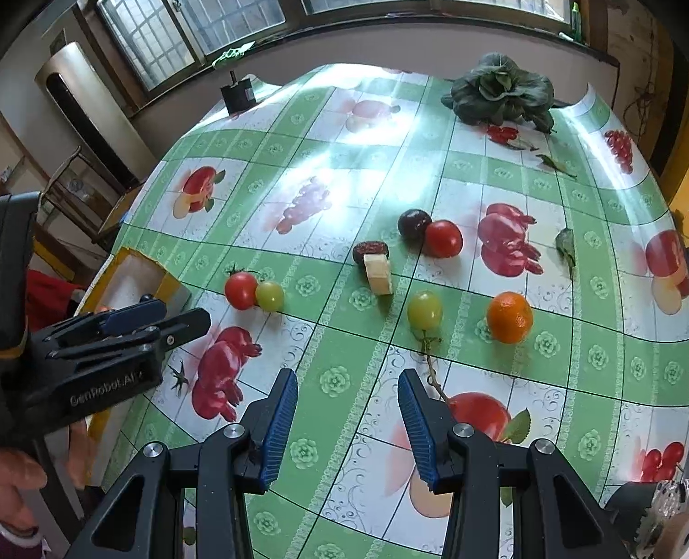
How far apart, point to point, are the surface at (273, 297) and the surface at (492, 303)?
a: 17.0 centimetres
b: 9.6 centimetres
c: 5.5 centimetres
d: 3.1 centimetres

a

Which would the camera see as farther away: the surface at (379, 532) or the surface at (273, 297)?
a: the surface at (379, 532)
b: the surface at (273, 297)

b

Is the surface at (506, 349) more than 7.5 centimetres from where the picture was taken?
a: No
b: Yes

b

The surface at (492, 303) or the surface at (258, 482): which one is nearer the camera?
a: the surface at (492, 303)
b: the surface at (258, 482)

b

What depth would a depth sensor at the camera report for the surface at (247, 256)?
a: 15.0 centimetres
b: 28.6 centimetres

b

Range to the surface at (560, 264)?
a: 19.8 centimetres
b: 28.9 centimetres

a

